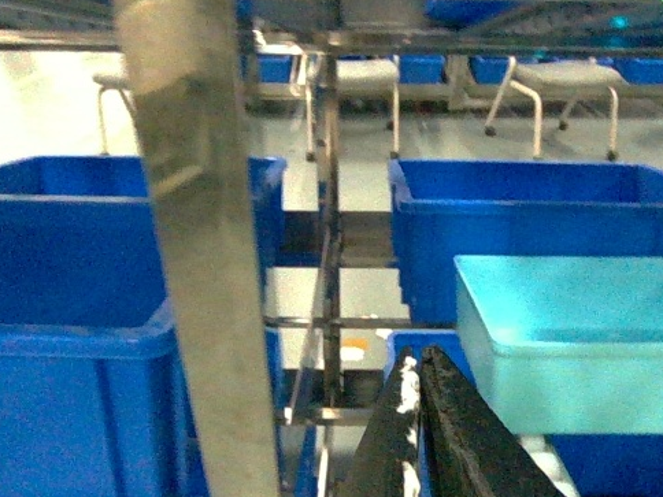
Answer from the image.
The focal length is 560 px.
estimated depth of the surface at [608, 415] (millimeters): 509
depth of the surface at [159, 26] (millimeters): 179
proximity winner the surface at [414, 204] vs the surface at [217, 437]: surface at [217, 437]
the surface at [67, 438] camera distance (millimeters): 390
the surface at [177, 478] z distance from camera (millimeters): 433
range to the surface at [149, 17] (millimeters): 178
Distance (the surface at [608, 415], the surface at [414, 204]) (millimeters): 329
